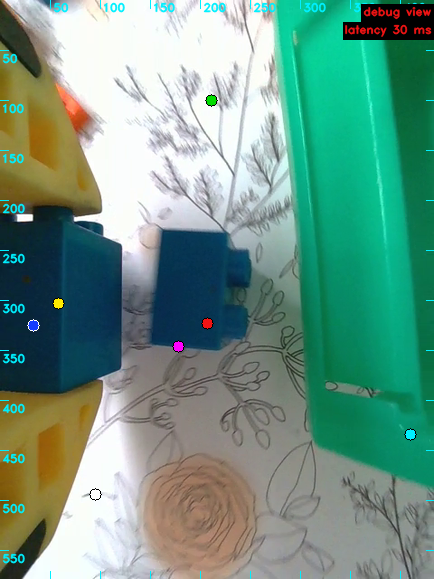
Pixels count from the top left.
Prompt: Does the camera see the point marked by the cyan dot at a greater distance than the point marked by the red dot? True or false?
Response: False

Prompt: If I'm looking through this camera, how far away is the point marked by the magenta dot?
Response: The range from the camera to the point marked by the magenta dot is 9.2 centimeters.

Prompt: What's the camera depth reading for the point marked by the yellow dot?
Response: In camera coordinates, the point marked by the yellow dot has a depth of 7.4 centimeters.

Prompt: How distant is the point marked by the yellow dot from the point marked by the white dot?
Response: The direct distance between the point marked by the white dot and the point marked by the yellow dot works out to 8.5 centimeters.

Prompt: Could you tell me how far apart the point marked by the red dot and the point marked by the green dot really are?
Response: Taking depth into account, the point marked by the red dot and the point marked by the green dot are 8.8 centimeters apart.

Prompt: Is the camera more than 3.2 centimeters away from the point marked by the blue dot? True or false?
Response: True

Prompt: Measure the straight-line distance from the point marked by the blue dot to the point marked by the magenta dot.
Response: A string stretched from the point marked by the blue dot to the point marked by the magenta dot would measure 3.5 centimeters.

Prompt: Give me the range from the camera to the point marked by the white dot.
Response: From the viewpoint of this photo, the point marked by the white dot is 12.3 centimeters away.

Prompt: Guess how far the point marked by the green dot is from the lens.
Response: The camera sees the point marked by the green dot at a depth of 13.0 centimeters.

